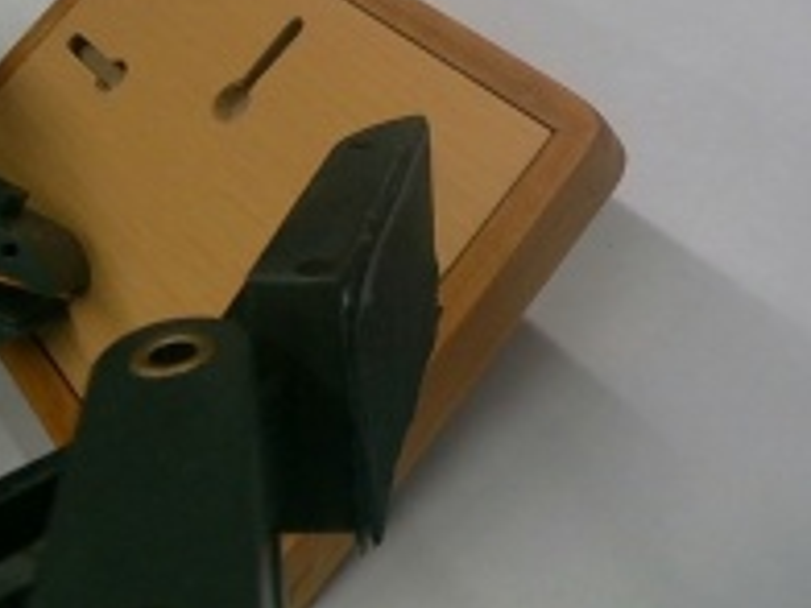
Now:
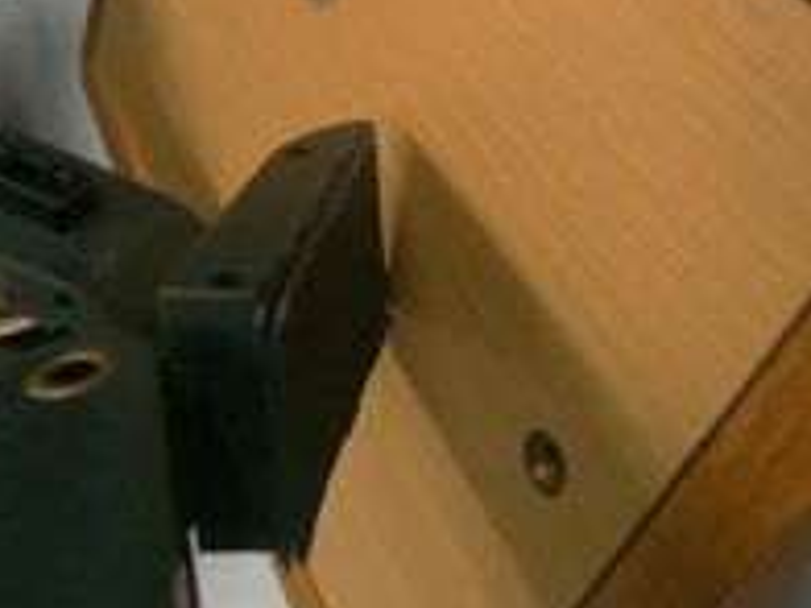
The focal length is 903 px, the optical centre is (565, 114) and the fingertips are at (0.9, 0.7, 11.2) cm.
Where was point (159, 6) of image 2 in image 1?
[46, 124]
